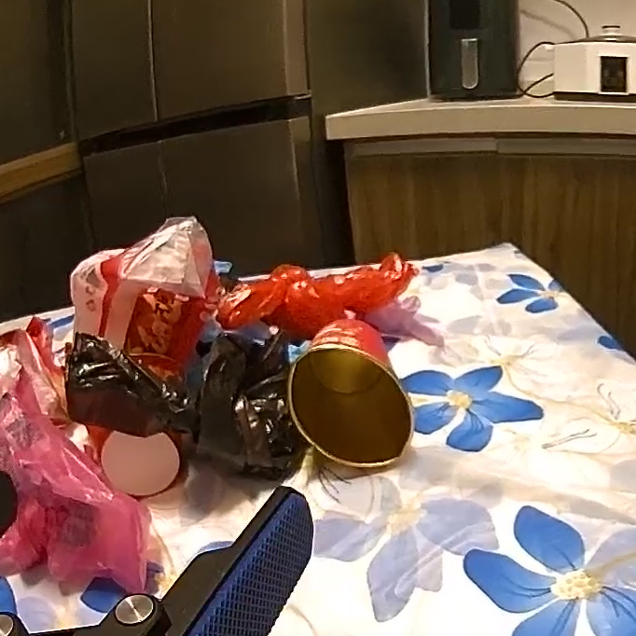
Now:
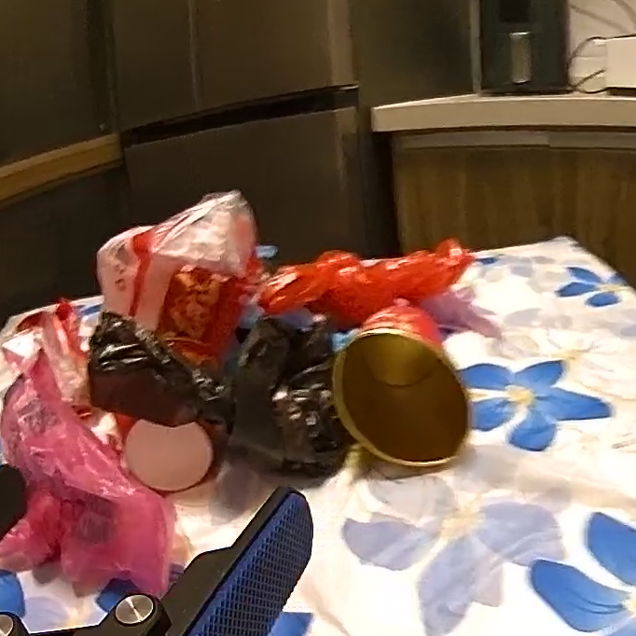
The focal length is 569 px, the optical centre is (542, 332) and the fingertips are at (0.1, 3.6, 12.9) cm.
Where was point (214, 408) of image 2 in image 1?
[181, 418]
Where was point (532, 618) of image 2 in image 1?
[468, 601]
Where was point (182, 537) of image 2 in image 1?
[156, 538]
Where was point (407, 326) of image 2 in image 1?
[351, 341]
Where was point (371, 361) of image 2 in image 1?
[320, 373]
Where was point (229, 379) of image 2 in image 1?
[193, 392]
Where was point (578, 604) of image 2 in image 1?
[508, 588]
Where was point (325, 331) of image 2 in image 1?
[280, 343]
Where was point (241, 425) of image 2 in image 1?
[206, 434]
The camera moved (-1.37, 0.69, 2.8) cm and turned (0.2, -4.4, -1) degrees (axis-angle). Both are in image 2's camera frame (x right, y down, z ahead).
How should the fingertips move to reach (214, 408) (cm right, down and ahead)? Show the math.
In image 1: (181, 418)
Lens distortion: too large to triangulate
Estimated depth ~ 22.5 cm
Right of the camera ~ -14.9 cm
Down from the camera ~ 3.4 cm
From the fingertips = (right, down, depth) - fingertips = (-14.9, 3.4, 22.5) - (0.1, 3.6, 12.9) = (-15.0, -0.2, 9.6) cm
Between the fingers? no
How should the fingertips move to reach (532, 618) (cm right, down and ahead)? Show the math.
In image 1: (468, 601)
Lens distortion: too large to triangulate
Estimated depth ~ 20.7 cm
Right of the camera ~ -0.4 cm
Down from the camera ~ 11.5 cm
From the fingertips = (right, down, depth) - fingertips = (-0.4, 11.5, 20.7) - (0.1, 3.6, 12.9) = (-0.5, 7.9, 7.8) cm
Between the fingers? no
